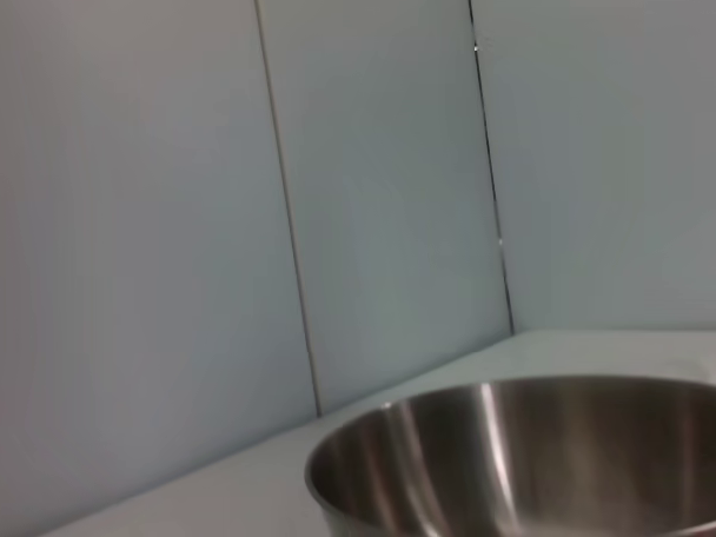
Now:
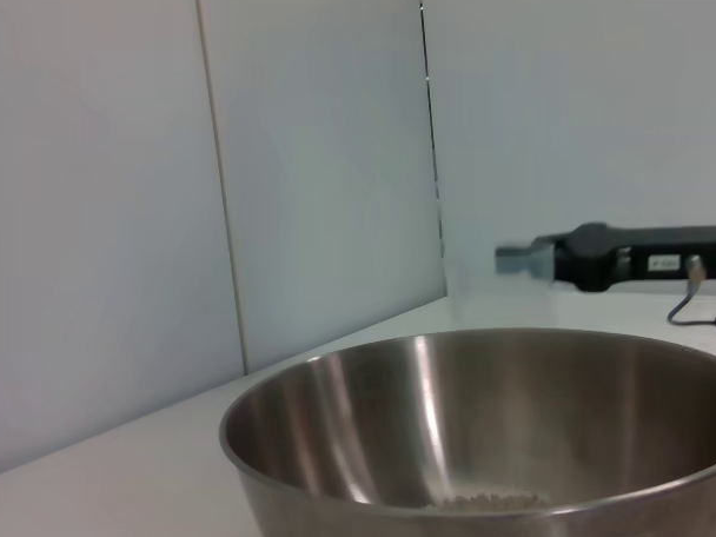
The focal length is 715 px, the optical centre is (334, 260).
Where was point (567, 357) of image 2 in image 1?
[627, 402]
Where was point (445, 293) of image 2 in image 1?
[512, 331]
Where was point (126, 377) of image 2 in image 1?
[209, 421]
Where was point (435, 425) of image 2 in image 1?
[503, 468]
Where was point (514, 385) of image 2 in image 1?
[577, 429]
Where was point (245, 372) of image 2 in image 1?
[318, 414]
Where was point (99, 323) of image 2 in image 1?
[185, 371]
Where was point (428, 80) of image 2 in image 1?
[486, 128]
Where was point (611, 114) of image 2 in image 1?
[671, 155]
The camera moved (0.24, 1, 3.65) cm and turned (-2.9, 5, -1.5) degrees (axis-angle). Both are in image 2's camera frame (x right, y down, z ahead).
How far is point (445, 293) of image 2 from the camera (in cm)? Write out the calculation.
Same point in image 1: (512, 331)
Lens distortion: small
Without the rotation = (512, 331) rotated by (2.9, -5, 1.5) degrees = (445, 297)
Shift in y = 297 - 293 = 4 px, too small to triangulate
Estimated depth ≈ 97.0 cm
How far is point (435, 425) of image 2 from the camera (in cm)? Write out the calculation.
Same point in image 1: (503, 468)
Lens distortion: small
Without the rotation = (503, 468) rotated by (2.9, -5, 1.5) degrees = (432, 430)
Shift in y = 430 - 425 = 5 px, too small to triangulate
Estimated depth ≈ 38.3 cm
